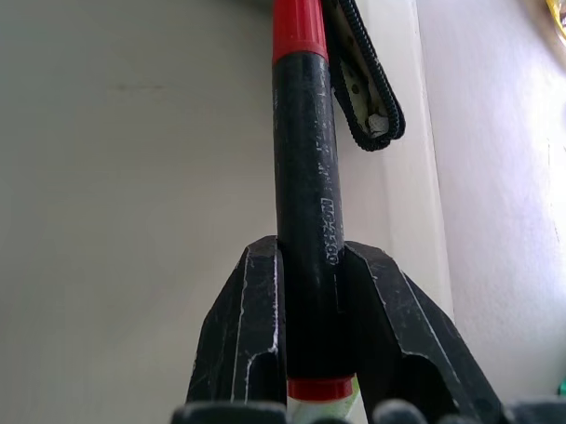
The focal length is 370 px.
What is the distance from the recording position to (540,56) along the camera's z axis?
379 millimetres

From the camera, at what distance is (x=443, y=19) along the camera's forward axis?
0.300 metres

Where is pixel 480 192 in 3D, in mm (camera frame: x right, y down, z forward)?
(161, -16, 298)

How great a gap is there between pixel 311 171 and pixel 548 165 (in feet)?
1.212

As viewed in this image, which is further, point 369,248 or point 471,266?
point 471,266

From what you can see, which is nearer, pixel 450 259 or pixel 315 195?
pixel 315 195

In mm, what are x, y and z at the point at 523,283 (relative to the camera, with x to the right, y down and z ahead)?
(207, 61, 315)

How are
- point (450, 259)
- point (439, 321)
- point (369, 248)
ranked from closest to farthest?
1. point (439, 321)
2. point (369, 248)
3. point (450, 259)

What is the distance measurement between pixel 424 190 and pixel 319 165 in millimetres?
193

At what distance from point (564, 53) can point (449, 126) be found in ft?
0.817

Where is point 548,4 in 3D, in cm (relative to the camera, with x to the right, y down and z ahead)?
(28.5, -22.3, 39.2)

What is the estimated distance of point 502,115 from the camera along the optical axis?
0.328 meters

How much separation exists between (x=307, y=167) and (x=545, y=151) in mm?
369

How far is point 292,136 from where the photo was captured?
0.098m

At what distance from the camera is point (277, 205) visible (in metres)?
0.098

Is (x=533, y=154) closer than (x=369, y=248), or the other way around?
(x=369, y=248)

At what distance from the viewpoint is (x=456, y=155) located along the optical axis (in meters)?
0.288

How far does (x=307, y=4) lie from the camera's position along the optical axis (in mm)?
111

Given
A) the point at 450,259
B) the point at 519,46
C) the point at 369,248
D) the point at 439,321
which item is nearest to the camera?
the point at 439,321

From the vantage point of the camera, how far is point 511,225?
31.5cm

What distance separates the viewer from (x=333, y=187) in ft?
0.314

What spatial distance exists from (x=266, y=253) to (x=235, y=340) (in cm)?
2.6

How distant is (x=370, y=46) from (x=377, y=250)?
10.0cm
